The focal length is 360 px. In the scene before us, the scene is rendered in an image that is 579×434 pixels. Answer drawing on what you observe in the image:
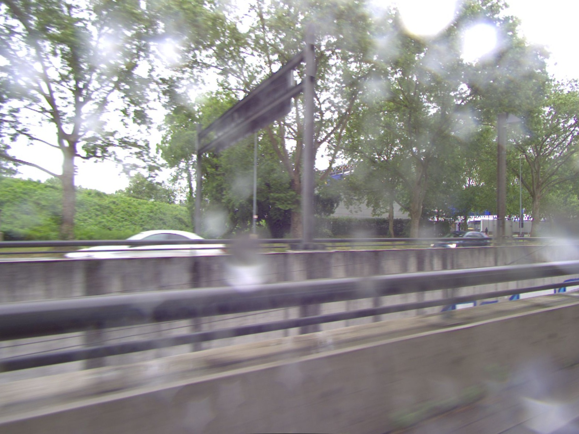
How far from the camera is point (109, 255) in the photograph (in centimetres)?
986

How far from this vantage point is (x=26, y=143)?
1787 centimetres

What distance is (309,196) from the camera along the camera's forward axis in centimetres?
1137

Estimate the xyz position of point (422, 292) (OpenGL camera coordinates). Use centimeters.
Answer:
(521, -282, -1387)

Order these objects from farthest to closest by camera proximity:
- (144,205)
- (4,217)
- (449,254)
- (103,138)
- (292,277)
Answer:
(144,205)
(4,217)
(103,138)
(449,254)
(292,277)

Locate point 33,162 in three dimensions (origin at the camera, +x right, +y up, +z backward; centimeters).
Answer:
(-1363, 278, -1914)

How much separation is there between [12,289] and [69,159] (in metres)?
14.8

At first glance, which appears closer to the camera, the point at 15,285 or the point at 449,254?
the point at 15,285

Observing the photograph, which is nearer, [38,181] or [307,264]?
[307,264]

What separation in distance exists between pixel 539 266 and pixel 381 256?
1126cm

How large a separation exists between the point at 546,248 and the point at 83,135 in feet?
88.3

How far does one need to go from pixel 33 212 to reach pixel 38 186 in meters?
7.20

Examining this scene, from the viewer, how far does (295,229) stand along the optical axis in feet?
88.9

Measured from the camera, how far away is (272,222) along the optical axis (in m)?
43.2

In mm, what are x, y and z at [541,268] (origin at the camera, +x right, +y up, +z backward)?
(13241, -2611, -18542)

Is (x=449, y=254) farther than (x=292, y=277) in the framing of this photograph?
Yes

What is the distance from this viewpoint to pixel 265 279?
10524 mm

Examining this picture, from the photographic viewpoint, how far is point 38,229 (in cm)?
2731

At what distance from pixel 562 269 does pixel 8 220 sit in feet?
121

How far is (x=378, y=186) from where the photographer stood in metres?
32.9

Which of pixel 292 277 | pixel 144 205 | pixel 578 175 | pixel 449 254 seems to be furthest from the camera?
pixel 144 205

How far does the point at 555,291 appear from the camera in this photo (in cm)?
1919

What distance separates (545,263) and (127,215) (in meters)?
44.1
